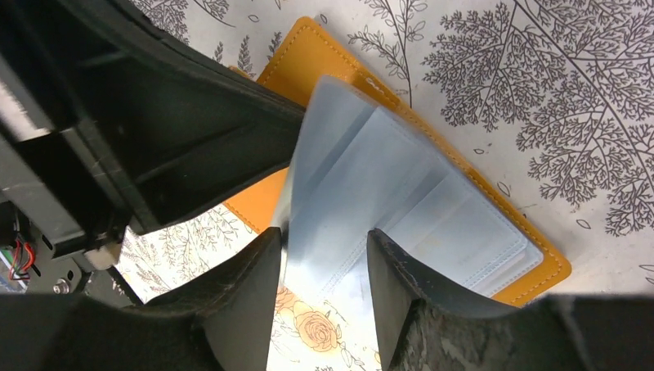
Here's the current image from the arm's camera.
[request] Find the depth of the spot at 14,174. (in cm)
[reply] 9.5 centimetres
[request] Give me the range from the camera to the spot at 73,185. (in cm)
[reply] 11.0 centimetres
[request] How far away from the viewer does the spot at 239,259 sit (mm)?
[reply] 105 millimetres
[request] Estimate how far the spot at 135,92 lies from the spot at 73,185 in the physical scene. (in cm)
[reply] 3.5 centimetres
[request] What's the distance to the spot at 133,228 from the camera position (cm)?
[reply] 13.0 centimetres
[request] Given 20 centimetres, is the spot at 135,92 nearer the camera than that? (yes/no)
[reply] yes
